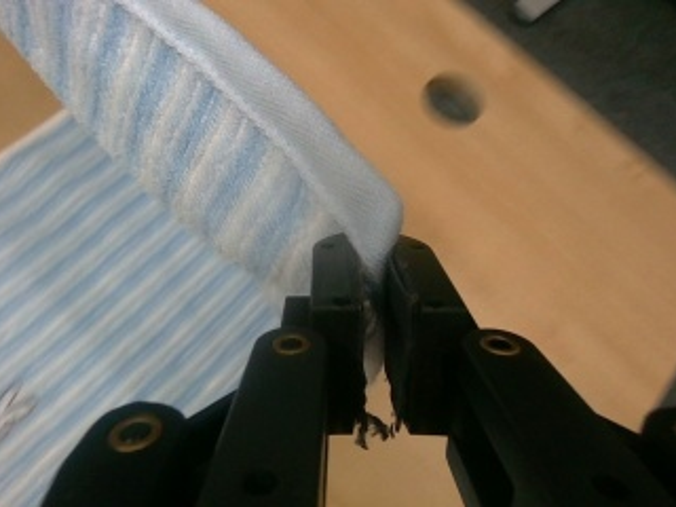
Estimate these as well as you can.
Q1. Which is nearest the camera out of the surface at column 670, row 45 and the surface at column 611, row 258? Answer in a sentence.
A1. Between the surface at column 670, row 45 and the surface at column 611, row 258, the lens is nearest to the surface at column 611, row 258.

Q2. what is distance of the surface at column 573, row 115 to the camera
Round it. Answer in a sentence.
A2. The surface at column 573, row 115 appears at a camera distance of 0.38 m.

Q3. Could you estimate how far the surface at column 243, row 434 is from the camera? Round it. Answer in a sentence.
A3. The photo places the surface at column 243, row 434 at a depth of 0.05 m.

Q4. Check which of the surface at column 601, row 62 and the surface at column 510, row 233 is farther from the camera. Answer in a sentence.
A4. Of the surface at column 601, row 62 and the surface at column 510, row 233, the one farther from the camera is the surface at column 601, row 62.

